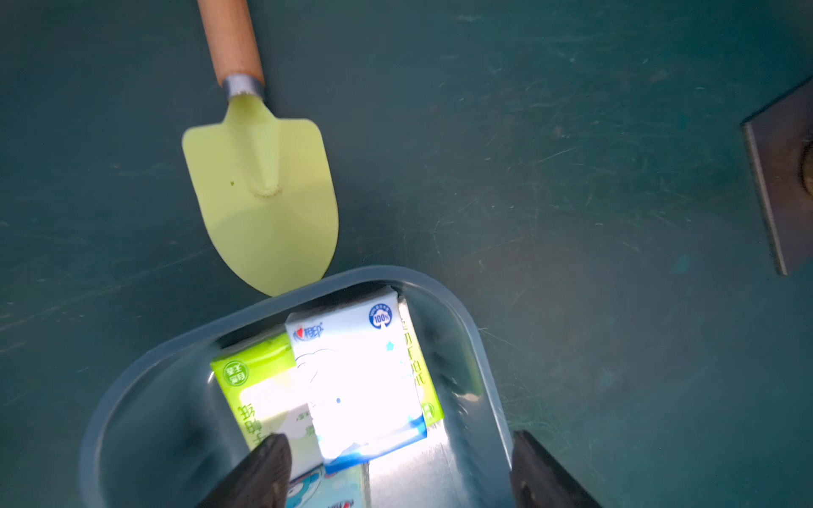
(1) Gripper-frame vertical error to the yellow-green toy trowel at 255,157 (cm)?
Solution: up by 7.1 centimeters
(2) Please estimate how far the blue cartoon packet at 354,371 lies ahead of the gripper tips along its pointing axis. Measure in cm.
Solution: about 3.6 centimeters
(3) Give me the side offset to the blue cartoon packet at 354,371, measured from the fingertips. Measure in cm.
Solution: left by 2.2 centimeters
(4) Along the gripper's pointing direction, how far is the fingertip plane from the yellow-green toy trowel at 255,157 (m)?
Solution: about 0.098 meters
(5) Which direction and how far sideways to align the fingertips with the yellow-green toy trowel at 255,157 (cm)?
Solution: left by 7.8 centimeters
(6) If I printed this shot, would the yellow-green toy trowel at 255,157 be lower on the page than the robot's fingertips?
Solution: no
